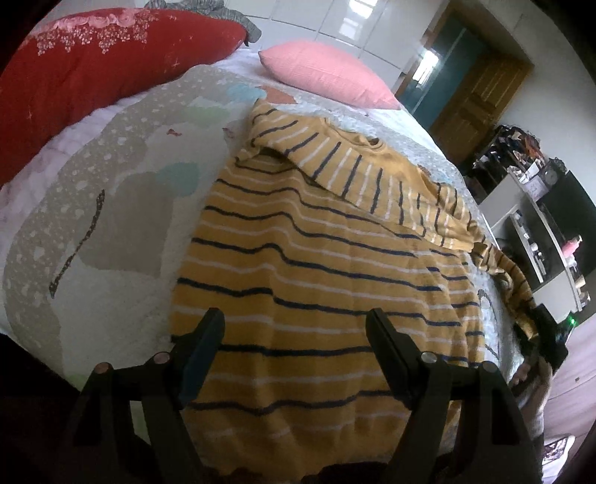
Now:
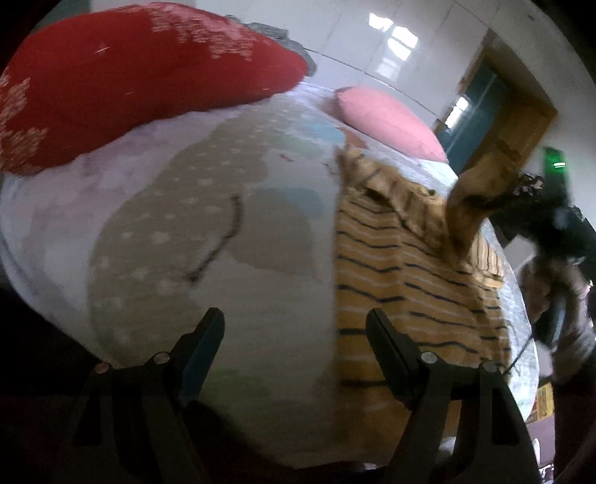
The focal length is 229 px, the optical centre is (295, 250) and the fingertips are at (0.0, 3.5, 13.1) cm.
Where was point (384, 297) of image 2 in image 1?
[244, 289]
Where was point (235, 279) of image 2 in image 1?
[80, 285]
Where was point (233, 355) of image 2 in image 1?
[79, 362]
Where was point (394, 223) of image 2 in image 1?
[291, 183]
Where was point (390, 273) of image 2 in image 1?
[260, 252]
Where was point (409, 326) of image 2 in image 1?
[285, 327]
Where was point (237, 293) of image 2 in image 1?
[80, 299]
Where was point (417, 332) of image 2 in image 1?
[298, 335]
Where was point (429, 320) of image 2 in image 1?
[327, 314]
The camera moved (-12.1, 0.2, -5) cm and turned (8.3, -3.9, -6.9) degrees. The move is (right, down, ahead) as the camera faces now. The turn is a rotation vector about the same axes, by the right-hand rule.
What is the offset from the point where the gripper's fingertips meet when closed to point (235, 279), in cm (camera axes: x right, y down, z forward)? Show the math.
Same point in image 1: (80, 285)
Lens distortion: too large to triangulate
Depth ≈ 18.3 cm
Right of the camera = (x − centre x) × depth ÷ focal length = (235 − 295) × 18.3 ÷ 229 = -4.8 cm
Down from the camera = (y − centre y) × depth ÷ focal length = (279 − 250) × 18.3 ÷ 229 = 2.3 cm
Offset = (right, down, depth) − fingertips = (-4.8, 2.3, 18.3) − (0.0, 3.5, 13.1) = (-4.8, -1.2, 5.2) cm
If I closed now, would that point be between the fingertips? no
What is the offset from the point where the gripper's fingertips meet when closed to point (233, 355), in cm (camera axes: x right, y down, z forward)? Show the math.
Same point in image 1: (79, 362)
Lens distortion: too large to triangulate
Depth ≈ 14.6 cm
Right of the camera ≈ -4.4 cm
Down from the camera ≈ 7.5 cm
Offset = (right, down, depth) − fingertips = (-4.4, 7.5, 14.6) − (0.0, 3.5, 13.1) = (-4.4, 4.0, 1.5) cm
If I closed now, would that point be between the fingertips? no
